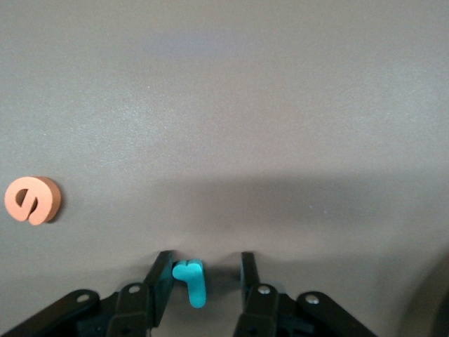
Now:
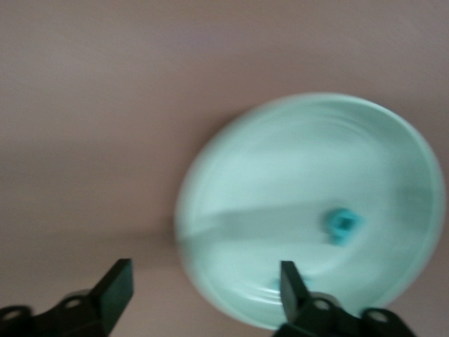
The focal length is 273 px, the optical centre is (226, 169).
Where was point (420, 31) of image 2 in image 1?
out of view
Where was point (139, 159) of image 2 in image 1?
[359, 279]
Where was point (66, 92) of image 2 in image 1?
[282, 192]
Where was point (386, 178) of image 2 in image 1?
out of view
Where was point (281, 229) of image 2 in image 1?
out of view
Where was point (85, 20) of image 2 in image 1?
[319, 112]
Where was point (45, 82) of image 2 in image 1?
[258, 180]
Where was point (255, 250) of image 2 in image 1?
out of view
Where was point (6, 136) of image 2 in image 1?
[195, 244]
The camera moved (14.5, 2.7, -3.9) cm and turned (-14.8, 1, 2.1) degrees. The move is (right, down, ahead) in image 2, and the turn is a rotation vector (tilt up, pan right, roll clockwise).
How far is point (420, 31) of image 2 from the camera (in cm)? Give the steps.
Same point in image 1: out of view, so can't triangulate
Depth ≈ 19.5 cm
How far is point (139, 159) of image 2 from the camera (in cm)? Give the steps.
Same point in image 1: (359, 279)
Lens distortion: small
Corrected for the turn = (359, 279) rotated by (14.8, -1, -2.1) degrees = (347, 198)
Parallax in x = 347 − 139 = 208 px
Pixels from centre = 347 − 226 = 121 px
Depth = (focal length × move right − pixels from centre × move ahead) ÷ parallax = (273 × 14.5 − 121 × (-3.9)) ÷ 208 = (3958.5 − (-471.9)) ÷ 208 = 4430.4 ÷ 208 = 21.3 cm
